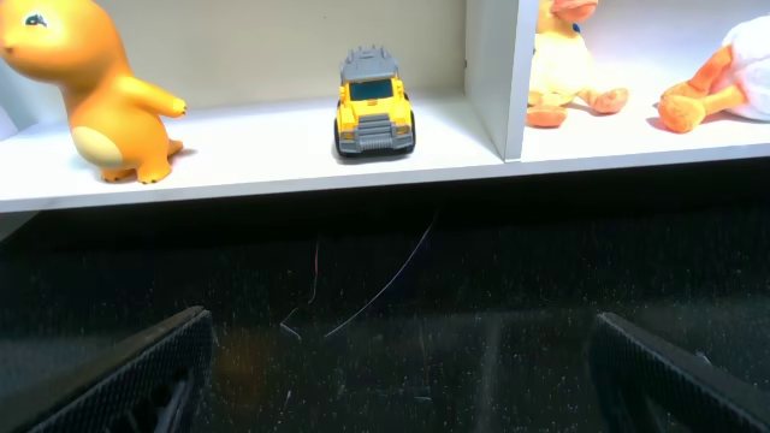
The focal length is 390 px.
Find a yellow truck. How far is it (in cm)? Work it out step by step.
Pixel: (374, 107)
Edge pixels: (337, 104), (408, 99)
Size in pixels = sqrt((408 - 337)^2 + (104 - 99)^2) = 71 px
Physical size ≈ 5.1 cm
Depth = focal length * physical size / size in pixels = 390 * 5.1 / 71 = 28.0 cm
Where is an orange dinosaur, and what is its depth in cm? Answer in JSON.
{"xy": [102, 98], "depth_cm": 27.6}
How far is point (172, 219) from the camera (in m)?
0.45
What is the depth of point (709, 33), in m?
0.39
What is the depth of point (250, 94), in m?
0.46
